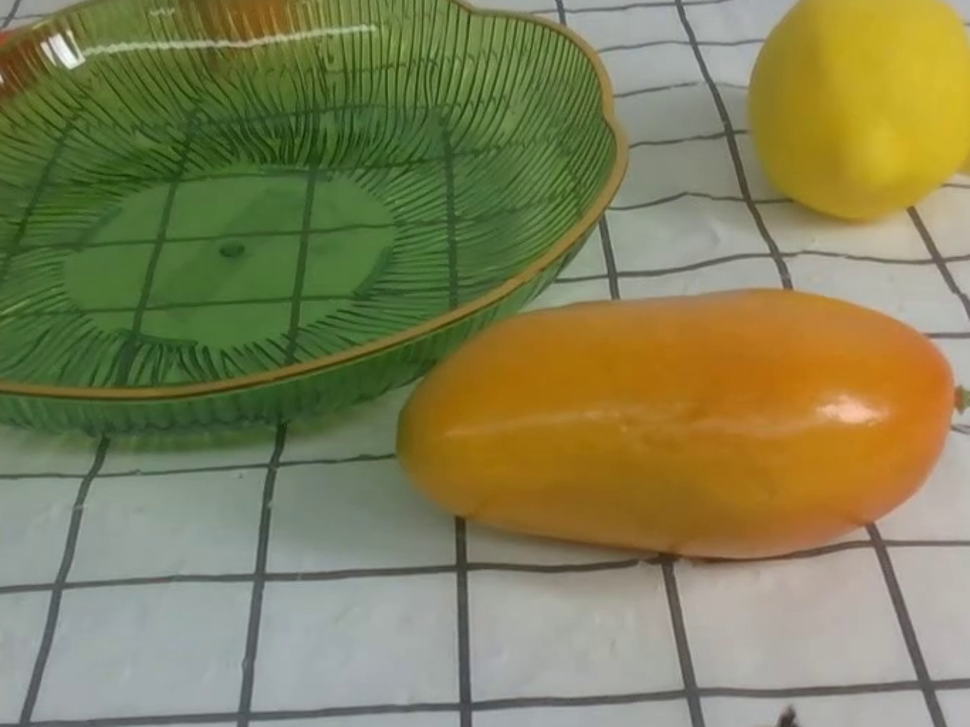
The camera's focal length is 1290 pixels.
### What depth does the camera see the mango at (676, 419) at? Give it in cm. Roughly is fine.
26 cm.

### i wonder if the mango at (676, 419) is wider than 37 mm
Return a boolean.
True

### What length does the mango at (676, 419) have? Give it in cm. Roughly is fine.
12 cm.

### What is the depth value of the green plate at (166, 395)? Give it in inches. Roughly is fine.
12 in.

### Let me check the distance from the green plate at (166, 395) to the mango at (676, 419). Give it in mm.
118 mm.

